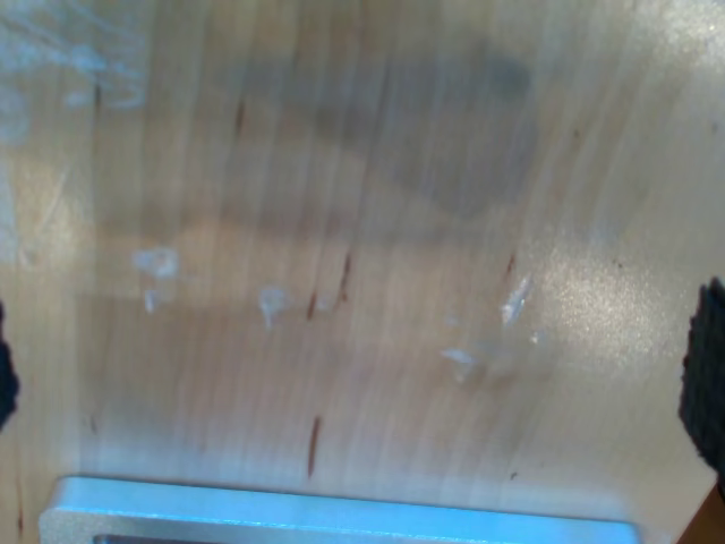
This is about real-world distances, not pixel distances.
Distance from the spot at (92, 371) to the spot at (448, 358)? 8.0 centimeters
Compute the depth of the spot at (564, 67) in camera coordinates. 12.4 centimeters
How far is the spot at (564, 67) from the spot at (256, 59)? 5.4 centimeters
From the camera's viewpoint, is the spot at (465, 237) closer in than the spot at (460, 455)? yes
